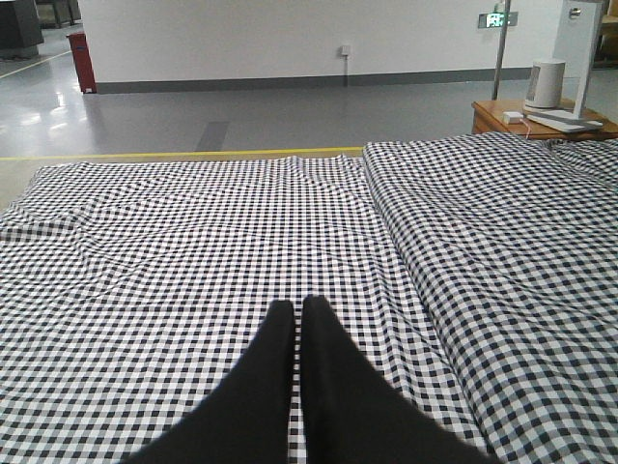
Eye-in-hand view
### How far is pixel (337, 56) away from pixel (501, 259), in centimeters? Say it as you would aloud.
Four hundred seven centimetres.

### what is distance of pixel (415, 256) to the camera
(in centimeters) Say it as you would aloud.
Ninety centimetres.

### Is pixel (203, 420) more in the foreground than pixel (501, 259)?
Yes.

